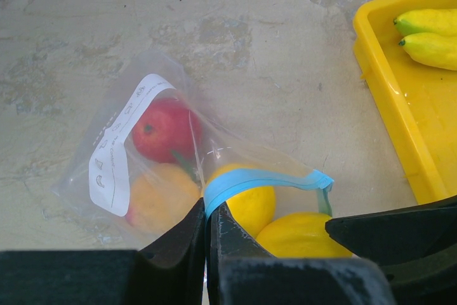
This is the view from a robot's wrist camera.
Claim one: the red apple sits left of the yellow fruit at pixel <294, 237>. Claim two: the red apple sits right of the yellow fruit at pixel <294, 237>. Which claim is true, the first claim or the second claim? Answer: The first claim
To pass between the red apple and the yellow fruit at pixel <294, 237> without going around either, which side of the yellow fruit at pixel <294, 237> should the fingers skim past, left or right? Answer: Left
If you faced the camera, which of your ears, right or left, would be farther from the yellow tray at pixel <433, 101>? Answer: Right
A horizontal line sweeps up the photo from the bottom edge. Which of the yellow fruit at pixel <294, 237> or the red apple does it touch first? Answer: The yellow fruit
